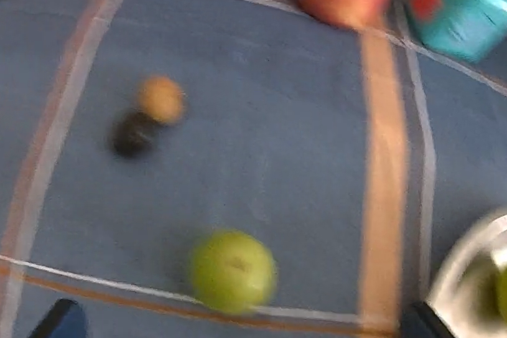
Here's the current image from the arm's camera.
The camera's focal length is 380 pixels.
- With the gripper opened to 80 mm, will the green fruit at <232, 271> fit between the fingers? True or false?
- True.
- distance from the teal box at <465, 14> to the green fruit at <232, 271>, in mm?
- Around 274 mm.
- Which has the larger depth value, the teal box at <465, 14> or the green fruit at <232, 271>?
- The teal box.
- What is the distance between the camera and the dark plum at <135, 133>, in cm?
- Around 20.2 cm.
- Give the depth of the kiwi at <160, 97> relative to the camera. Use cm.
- Around 20.9 cm.
